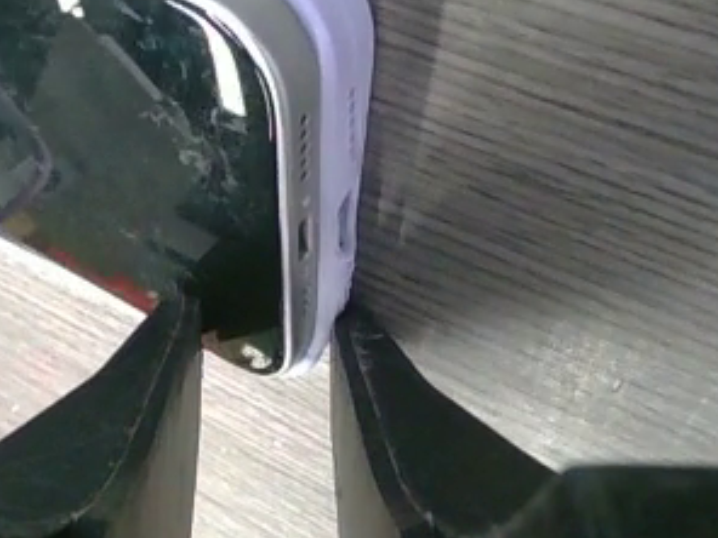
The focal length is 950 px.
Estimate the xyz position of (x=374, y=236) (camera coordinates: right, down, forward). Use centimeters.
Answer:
(0.2, -0.5, 13.0)

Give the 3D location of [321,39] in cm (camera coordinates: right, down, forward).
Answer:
(-0.4, -2.5, 10.3)

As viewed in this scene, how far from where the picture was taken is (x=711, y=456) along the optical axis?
12.5cm

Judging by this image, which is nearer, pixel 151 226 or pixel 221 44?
pixel 221 44

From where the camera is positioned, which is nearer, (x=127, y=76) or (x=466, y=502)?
(x=466, y=502)

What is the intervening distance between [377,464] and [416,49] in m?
0.047

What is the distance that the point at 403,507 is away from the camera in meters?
0.072

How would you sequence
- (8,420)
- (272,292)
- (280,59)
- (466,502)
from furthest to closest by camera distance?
(8,420), (272,292), (280,59), (466,502)

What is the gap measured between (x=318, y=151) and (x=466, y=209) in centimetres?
2.0

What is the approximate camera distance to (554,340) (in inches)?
4.95

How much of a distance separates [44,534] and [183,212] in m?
0.081

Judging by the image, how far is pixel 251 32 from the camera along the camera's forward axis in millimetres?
99

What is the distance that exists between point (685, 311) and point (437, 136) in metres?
0.035

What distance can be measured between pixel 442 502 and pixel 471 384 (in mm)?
67

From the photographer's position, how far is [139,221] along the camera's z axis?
13.6 centimetres

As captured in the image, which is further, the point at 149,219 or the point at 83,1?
the point at 149,219

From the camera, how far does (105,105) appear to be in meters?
0.122

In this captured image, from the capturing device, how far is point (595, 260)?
0.373 feet

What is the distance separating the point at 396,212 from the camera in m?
0.125

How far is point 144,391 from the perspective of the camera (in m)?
0.101

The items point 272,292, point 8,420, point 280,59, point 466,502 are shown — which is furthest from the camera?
point 8,420

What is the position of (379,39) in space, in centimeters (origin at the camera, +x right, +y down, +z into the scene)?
(0.2, -2.6, 10.8)

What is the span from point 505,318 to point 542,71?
38 millimetres
